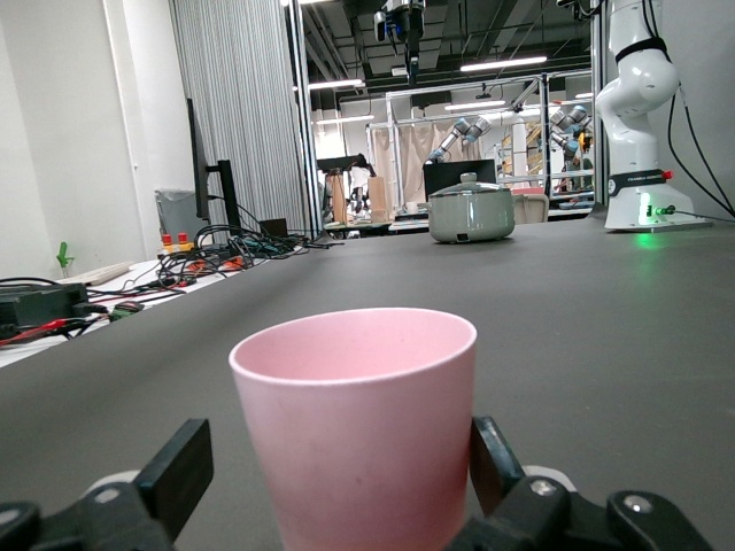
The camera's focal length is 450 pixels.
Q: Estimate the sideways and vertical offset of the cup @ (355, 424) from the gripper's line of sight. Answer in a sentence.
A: To aim the arm at the cup @ (355, 424), jog it 6 millimetres to the right and 30 millimetres up.
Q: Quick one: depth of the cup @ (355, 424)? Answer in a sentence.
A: From the lens, the cup @ (355, 424) is about 113 millimetres away.
